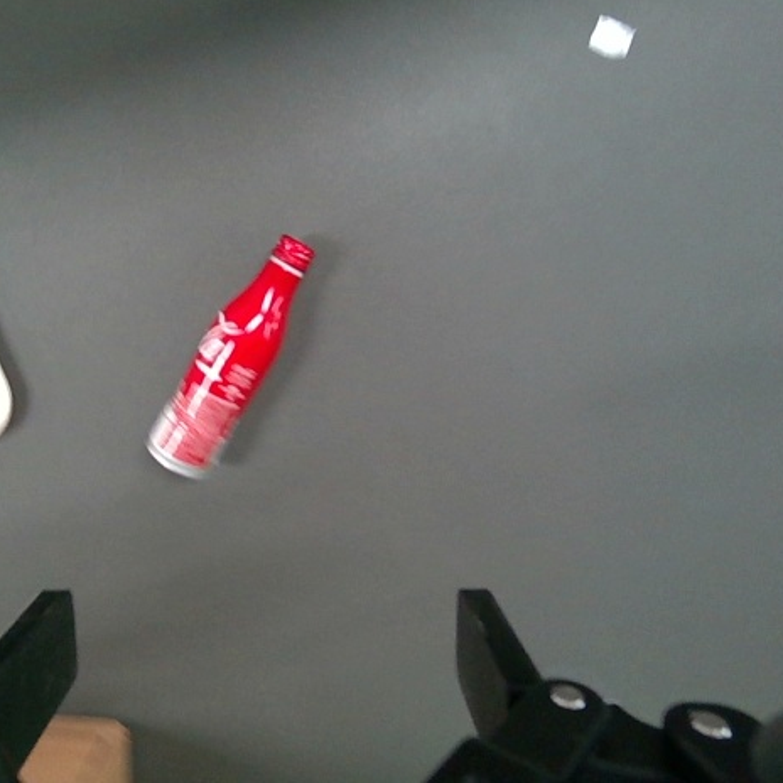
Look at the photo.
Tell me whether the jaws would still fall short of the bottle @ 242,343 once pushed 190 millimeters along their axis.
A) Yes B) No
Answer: A
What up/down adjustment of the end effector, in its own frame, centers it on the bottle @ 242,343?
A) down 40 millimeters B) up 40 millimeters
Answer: B
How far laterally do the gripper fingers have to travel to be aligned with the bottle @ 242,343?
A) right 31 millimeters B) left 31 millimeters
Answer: B
